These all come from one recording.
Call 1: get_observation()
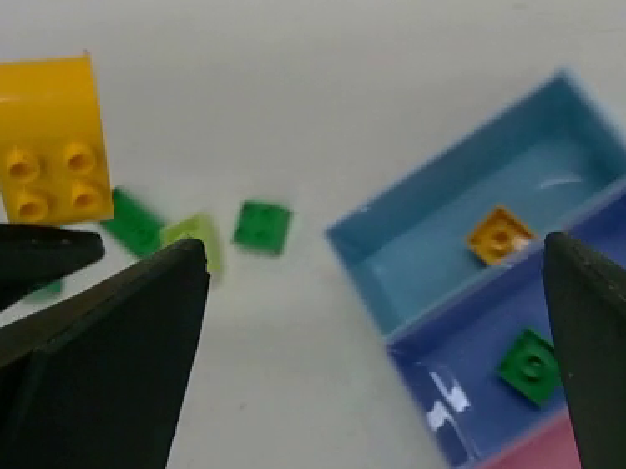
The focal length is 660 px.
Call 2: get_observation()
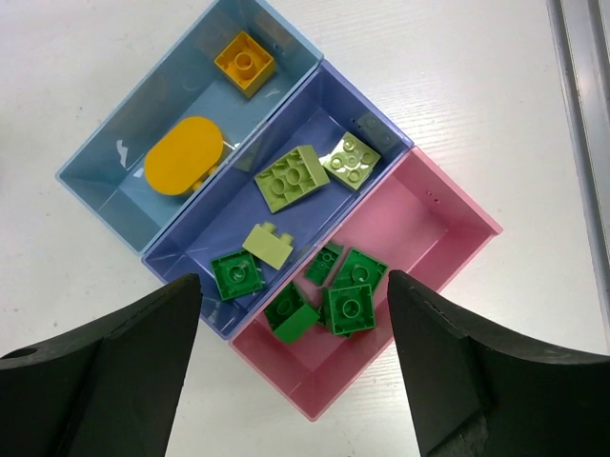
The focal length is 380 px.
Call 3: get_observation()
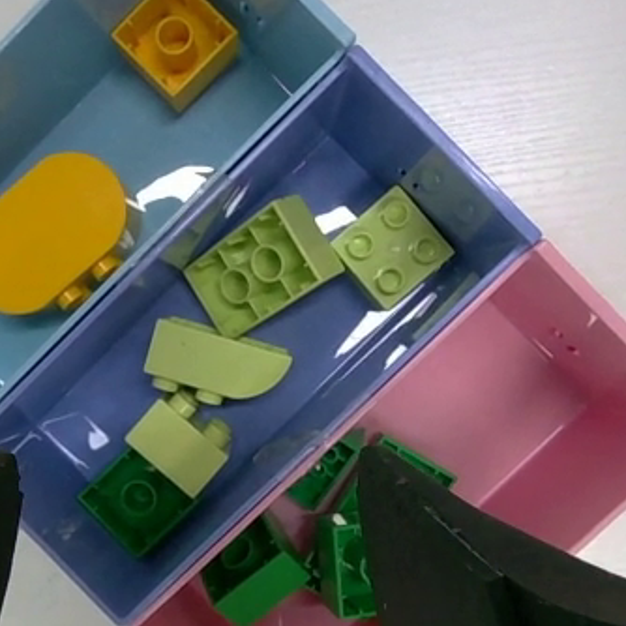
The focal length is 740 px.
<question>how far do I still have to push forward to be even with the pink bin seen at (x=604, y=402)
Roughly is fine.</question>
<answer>3 inches</answer>
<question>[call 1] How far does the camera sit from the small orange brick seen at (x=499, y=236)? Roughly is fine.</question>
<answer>16 inches</answer>
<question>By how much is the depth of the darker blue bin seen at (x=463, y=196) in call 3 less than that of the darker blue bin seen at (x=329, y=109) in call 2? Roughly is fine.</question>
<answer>3 inches</answer>
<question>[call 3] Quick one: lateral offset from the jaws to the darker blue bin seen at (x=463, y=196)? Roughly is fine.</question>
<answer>right by 3 inches</answer>
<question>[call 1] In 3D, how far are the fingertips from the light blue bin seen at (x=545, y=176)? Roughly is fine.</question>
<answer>11 inches</answer>
